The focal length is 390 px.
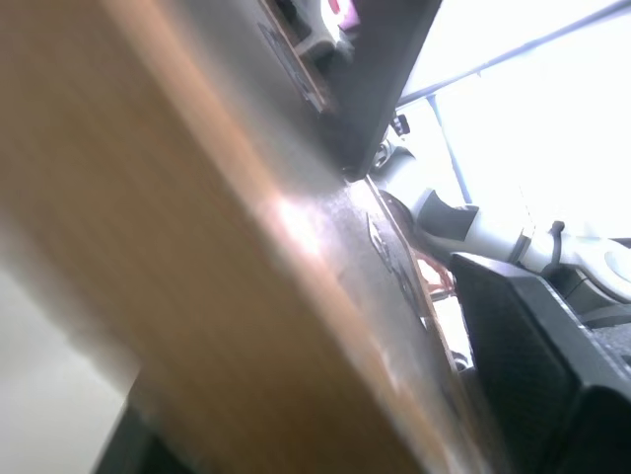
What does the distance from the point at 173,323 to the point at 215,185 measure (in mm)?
20

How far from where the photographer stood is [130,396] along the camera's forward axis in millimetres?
56

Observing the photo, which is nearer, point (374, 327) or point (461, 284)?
point (374, 327)

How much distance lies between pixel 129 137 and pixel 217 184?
1.2 cm

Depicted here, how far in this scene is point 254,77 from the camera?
82 mm

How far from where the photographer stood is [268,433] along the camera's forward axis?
0.05 metres

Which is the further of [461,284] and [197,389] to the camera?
[461,284]

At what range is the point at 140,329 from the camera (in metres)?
0.05

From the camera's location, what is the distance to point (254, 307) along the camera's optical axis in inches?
1.97

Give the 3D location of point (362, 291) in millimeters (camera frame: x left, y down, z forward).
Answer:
(-8, 9, 65)

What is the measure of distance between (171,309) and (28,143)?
27mm

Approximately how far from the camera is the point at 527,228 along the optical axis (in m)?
0.34

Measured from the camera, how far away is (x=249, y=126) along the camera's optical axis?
0.182 feet

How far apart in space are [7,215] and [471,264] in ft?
0.28

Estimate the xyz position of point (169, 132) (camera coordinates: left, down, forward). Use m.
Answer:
(0.017, -0.013, 0.046)

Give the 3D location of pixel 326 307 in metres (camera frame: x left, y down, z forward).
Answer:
(-0.001, 0.009, 0.050)

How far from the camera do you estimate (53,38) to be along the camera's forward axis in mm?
44

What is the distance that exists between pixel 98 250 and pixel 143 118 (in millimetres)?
18

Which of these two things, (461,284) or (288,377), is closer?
(288,377)

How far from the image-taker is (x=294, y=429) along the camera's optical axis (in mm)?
54
